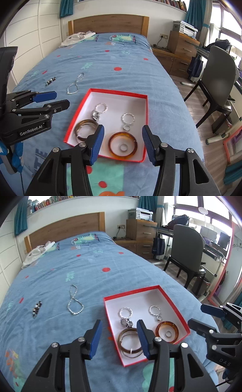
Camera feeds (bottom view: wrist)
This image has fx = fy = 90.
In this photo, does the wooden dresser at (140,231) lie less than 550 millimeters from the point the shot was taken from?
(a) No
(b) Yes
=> (a)
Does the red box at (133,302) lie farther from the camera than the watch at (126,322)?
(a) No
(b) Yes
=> (b)
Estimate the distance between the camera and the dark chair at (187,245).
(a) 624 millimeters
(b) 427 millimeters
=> (a)
